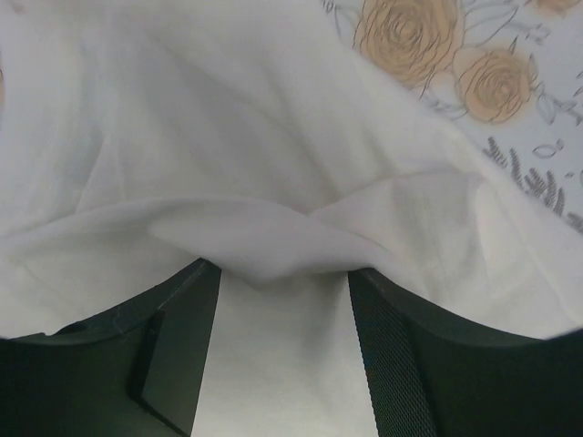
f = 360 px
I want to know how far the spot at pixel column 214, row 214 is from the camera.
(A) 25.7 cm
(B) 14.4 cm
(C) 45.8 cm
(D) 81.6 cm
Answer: (B) 14.4 cm
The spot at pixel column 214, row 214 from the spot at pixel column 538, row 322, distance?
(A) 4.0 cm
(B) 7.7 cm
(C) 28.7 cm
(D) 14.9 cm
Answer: (D) 14.9 cm
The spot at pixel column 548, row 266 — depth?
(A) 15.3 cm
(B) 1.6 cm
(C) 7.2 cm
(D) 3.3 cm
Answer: (A) 15.3 cm
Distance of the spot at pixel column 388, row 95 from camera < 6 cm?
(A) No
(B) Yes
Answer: (A) No
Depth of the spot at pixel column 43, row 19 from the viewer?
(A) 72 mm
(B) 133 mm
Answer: (B) 133 mm
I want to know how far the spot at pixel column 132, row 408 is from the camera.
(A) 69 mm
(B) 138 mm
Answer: (A) 69 mm
